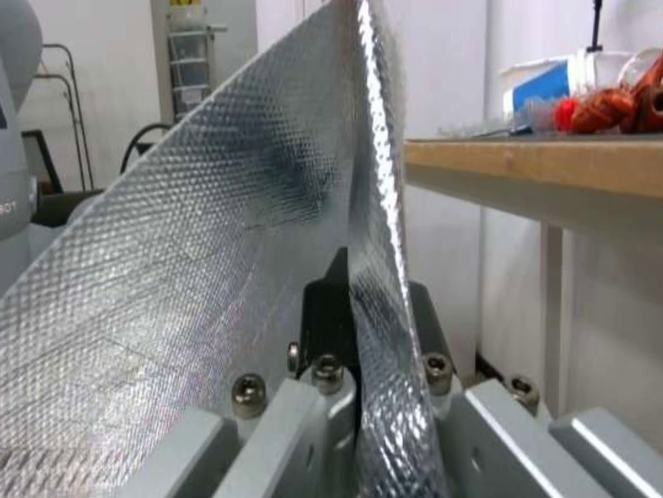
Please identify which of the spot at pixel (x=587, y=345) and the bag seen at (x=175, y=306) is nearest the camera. The bag seen at (x=175, y=306)
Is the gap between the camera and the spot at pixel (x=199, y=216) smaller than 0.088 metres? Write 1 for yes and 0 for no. 0
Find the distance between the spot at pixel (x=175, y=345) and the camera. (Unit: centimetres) Around 16.0 centimetres
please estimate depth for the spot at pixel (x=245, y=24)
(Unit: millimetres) Around 4117 millimetres
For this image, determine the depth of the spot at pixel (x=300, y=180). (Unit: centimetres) Around 16.7 centimetres
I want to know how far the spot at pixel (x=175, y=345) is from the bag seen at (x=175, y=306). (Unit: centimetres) Around 1.2 centimetres
